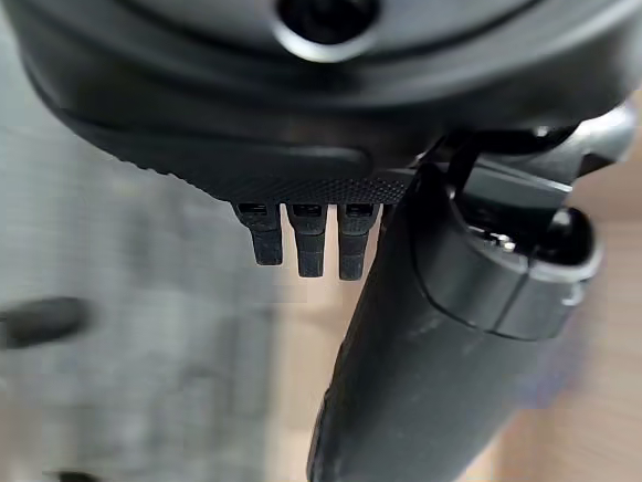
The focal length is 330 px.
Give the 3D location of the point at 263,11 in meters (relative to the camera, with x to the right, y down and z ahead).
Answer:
(-0.006, -0.026, 0.040)

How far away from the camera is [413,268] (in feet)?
0.18

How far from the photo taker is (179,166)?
0.07 meters

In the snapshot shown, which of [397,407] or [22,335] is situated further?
[22,335]

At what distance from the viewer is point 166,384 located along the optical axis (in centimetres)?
58.0

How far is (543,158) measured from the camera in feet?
0.16

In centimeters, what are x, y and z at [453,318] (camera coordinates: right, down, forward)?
(2.2, 1.3, 5.3)

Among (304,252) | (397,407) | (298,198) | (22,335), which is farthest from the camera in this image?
(22,335)

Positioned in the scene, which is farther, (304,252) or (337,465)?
(304,252)

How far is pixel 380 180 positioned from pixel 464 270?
1.14 inches

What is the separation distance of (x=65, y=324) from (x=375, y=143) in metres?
0.60

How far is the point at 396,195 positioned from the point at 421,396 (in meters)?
0.04

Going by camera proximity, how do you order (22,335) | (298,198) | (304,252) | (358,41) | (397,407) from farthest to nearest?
(22,335)
(304,252)
(298,198)
(397,407)
(358,41)

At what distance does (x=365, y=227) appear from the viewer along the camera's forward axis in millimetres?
139

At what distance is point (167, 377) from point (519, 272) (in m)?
0.65

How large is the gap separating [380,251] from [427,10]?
1.49 inches

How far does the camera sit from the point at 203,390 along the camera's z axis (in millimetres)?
614

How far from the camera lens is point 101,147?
0.06 metres

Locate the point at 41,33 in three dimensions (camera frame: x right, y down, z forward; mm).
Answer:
(-35, -26, 45)

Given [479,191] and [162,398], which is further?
[162,398]

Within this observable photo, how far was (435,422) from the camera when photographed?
0.204ft

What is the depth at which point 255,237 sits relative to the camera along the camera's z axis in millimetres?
158
